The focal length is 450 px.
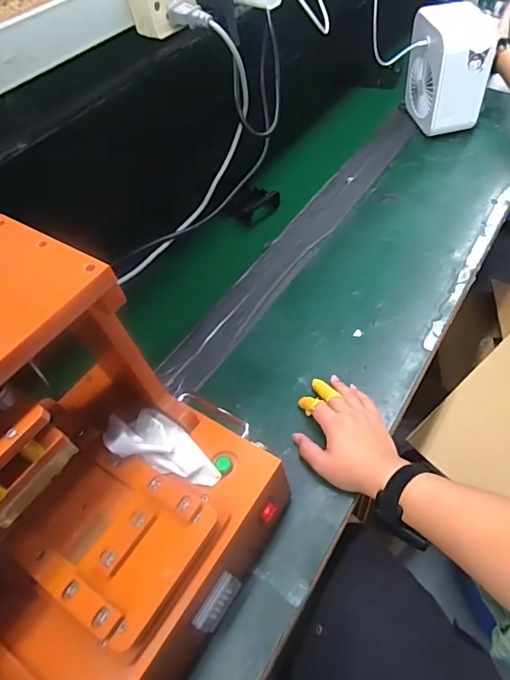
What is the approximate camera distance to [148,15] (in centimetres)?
43.4

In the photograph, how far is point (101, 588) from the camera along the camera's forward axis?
0.38 metres

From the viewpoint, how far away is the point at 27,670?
39.5 cm

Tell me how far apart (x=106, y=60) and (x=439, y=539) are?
52.86 inches

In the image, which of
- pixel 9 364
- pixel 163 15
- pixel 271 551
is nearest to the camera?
pixel 9 364

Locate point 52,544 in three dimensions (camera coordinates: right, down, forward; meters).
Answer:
(-0.170, 0.176, 0.419)

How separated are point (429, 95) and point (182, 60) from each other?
793mm

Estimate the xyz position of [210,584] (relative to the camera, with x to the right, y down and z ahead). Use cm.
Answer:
(-3.6, 22.2, 42.5)

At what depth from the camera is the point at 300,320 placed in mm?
699

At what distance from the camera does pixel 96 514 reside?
429 millimetres

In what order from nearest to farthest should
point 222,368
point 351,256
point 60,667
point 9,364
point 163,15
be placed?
point 9,364 < point 60,667 < point 163,15 < point 222,368 < point 351,256

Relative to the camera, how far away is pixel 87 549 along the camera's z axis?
41.0 centimetres

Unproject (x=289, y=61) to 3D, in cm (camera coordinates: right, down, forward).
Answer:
(9.3, -70.1, 111.1)

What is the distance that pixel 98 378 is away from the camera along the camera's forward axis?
542 millimetres

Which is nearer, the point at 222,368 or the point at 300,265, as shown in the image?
the point at 222,368

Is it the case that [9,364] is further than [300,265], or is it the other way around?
[300,265]

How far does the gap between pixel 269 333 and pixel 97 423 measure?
0.976 ft

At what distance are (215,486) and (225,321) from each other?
31.7 centimetres

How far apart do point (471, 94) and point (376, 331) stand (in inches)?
22.57

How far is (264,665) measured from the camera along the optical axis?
0.47 meters

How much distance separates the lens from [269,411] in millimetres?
613

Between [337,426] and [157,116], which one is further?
[157,116]

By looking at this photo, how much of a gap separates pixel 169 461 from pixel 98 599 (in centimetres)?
12.1
